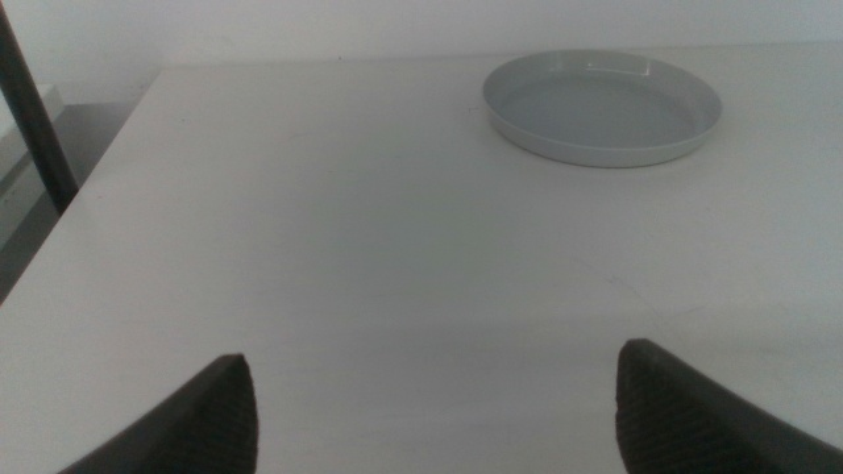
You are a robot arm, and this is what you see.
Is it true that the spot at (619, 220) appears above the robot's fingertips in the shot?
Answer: Yes.
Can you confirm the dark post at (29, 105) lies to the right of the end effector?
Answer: no
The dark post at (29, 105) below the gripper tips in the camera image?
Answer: No.
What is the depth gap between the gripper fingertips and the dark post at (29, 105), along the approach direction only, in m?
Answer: 0.274 metres more.
